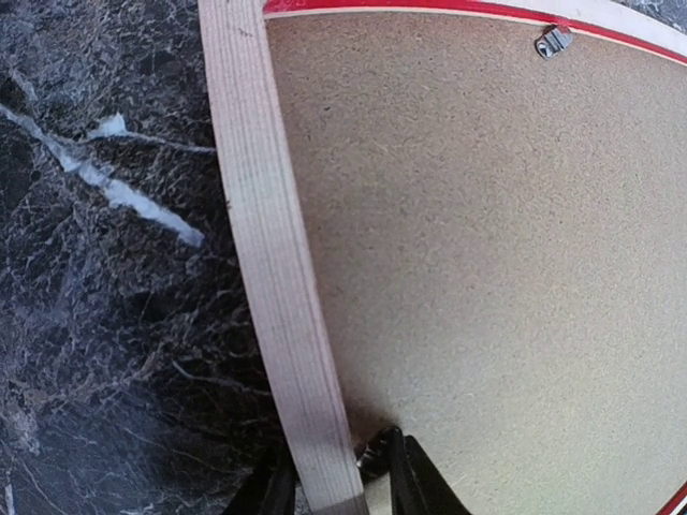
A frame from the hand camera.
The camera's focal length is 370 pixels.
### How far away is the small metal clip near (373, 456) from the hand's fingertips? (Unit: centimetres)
1.4 cm

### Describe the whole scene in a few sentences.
A flat brown board with a pale wooden edge and a red-and-white border along the top lies on a dark marbled surface with white veins. A small metallic piece sits near the top of the board, and a small dark object is by the wooden edge at the bottom. Black gripper fingers reach in from the bottom of the view.

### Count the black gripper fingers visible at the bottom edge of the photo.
There are two black gripper fingers visible.

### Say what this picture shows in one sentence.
The picture shows a close view of a brown board with a light wooden edge on dark marbled stone, with a robot gripper's black fingers near a small dark object.

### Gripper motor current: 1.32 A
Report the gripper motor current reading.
The gripper motor current is 1.32 A.

